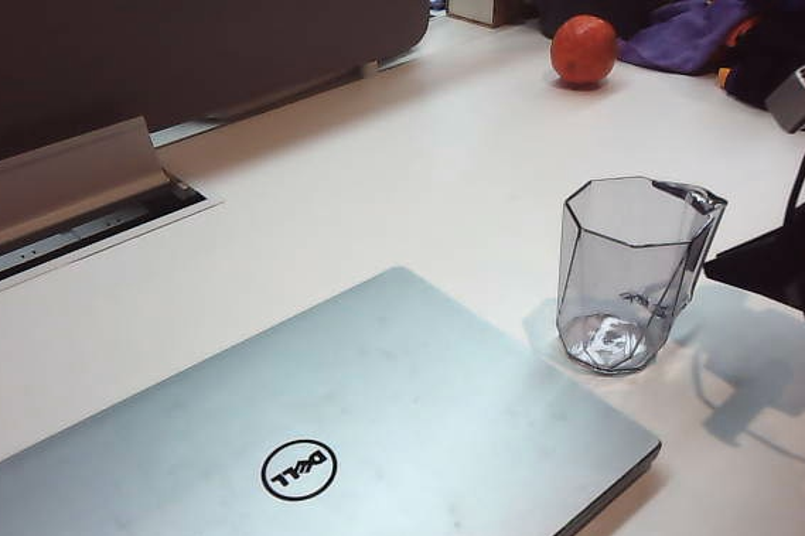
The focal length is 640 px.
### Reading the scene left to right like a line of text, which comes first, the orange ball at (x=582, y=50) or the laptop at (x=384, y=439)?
the laptop

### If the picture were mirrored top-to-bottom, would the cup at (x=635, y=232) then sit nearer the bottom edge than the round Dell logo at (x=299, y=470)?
yes

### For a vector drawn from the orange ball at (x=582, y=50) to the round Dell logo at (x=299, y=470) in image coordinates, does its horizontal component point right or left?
left

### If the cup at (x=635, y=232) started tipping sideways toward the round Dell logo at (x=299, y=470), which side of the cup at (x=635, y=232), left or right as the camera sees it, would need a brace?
left

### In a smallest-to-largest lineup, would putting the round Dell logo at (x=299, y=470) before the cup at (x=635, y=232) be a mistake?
no

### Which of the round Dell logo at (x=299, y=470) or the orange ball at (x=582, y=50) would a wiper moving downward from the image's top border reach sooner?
the orange ball

